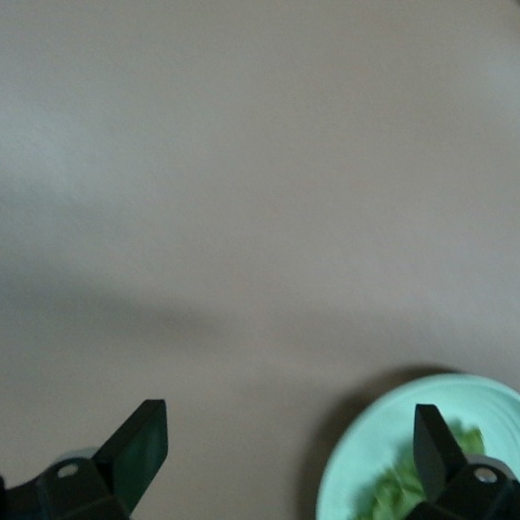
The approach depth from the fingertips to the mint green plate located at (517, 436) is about 157 mm.
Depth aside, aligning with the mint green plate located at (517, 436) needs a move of 167 mm to the right and 87 mm down.
